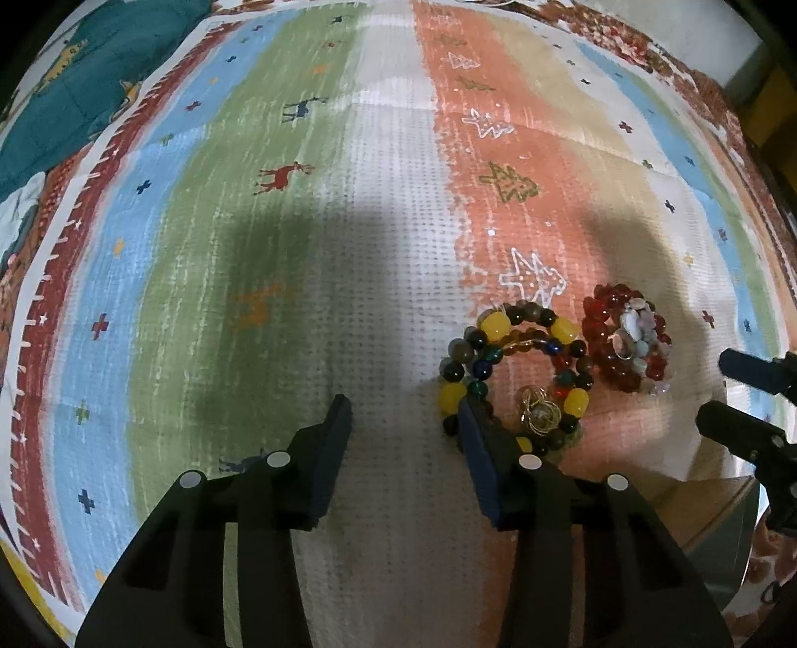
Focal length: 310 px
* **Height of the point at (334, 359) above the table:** 0 cm
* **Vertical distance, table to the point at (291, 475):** 5 cm
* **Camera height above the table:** 13 cm
